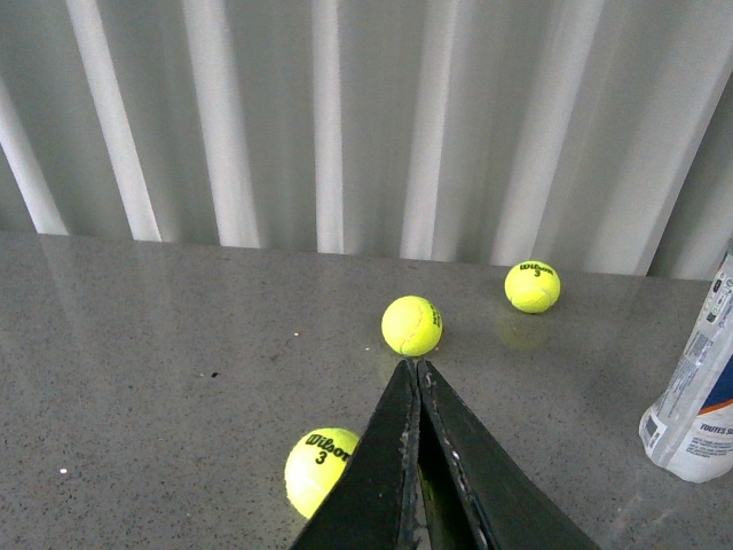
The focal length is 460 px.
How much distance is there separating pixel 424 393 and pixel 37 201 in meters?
0.825

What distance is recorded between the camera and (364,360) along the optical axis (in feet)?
1.676

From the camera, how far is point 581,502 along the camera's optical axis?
1.228ft

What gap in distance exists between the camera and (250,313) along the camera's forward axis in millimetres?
578

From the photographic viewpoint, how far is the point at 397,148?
0.641 meters

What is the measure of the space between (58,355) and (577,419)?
1.793ft

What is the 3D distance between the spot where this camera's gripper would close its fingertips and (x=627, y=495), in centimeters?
38.5

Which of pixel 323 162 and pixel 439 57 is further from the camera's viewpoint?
pixel 323 162

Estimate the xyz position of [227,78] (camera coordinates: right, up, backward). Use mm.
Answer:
(-178, 260, -582)

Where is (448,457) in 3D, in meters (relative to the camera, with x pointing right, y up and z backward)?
(0.013, -0.027, -0.070)

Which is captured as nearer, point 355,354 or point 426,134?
point 355,354

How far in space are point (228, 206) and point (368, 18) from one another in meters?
0.331

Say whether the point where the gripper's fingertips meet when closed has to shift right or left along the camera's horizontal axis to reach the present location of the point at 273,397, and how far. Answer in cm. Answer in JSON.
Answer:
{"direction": "left", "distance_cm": 10.2}

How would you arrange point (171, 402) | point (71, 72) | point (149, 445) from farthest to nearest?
point (71, 72), point (171, 402), point (149, 445)

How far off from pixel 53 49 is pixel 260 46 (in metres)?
0.279

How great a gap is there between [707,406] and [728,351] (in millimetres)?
53

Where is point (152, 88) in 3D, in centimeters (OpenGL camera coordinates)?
(-28.9, 26.1, -61.4)

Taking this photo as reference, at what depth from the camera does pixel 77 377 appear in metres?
0.463

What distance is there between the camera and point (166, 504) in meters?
0.353

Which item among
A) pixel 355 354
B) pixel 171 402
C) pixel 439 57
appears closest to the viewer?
pixel 171 402

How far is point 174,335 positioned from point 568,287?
0.548 metres

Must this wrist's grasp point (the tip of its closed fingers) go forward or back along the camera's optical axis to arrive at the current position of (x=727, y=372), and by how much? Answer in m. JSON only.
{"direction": "forward", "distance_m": 0.240}

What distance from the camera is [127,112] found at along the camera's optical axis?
605mm

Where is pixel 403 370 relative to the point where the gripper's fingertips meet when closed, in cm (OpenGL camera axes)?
(-0.1, 0.3, 0.9)

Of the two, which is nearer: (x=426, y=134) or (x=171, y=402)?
(x=171, y=402)

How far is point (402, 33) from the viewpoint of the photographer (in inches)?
22.02

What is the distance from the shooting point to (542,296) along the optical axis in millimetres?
578
